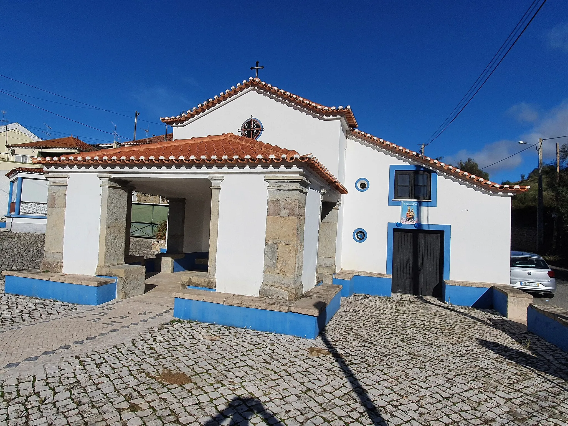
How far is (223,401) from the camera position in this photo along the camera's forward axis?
127 inches

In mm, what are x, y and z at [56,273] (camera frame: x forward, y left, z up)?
(6805, 4819, -1282)

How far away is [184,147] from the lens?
709cm

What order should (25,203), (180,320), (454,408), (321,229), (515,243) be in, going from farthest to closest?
1. (515,243)
2. (25,203)
3. (321,229)
4. (180,320)
5. (454,408)

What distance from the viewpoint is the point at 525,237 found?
77.9 ft

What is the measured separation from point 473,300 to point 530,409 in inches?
235

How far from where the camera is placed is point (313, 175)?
6.14m

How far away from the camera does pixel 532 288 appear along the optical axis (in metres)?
9.69

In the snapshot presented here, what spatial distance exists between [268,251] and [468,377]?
3.34m

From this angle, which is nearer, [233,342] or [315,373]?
[315,373]

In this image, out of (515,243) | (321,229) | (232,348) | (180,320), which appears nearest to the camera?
(232,348)

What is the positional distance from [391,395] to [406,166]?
7605mm

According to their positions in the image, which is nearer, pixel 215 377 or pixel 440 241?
pixel 215 377

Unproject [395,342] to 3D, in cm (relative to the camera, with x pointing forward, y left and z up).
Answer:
(541, -188, -218)

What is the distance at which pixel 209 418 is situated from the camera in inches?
116

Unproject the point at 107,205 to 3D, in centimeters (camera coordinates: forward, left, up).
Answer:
(664, 364, 15)

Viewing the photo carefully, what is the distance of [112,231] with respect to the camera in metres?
6.76

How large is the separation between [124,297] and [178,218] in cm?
434

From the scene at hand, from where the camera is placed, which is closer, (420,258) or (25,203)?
(420,258)

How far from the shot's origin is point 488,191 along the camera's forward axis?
9023 millimetres

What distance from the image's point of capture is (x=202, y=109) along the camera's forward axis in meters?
9.99

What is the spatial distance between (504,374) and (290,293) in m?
3.19

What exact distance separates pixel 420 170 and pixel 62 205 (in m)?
9.36
